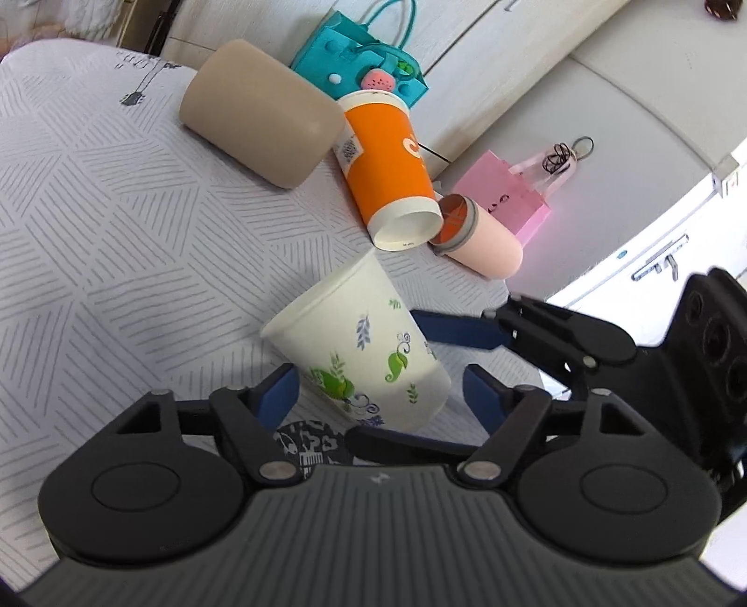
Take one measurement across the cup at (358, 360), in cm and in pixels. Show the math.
Real size: about 5.2 cm
Edges: (317, 387), (416, 324)
Size in the image = sqrt((416 - 317)^2 + (387 - 324)^2) = 117 px
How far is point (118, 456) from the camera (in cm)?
5.2
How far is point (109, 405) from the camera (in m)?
0.103
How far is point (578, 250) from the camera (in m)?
0.796
